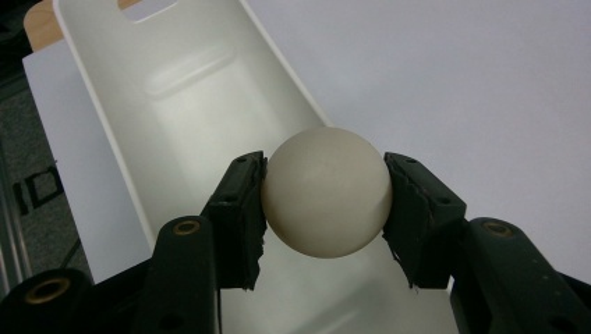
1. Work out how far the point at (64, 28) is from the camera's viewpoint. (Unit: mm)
172 mm, roughly.
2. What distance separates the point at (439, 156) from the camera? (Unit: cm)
The depth is 22.6 cm.
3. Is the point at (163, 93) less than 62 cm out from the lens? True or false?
True.
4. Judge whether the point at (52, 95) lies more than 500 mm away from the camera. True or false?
False.
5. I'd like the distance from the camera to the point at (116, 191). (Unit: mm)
Roughly 241 mm.
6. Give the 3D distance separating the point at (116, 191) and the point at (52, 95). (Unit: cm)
~12.2 cm
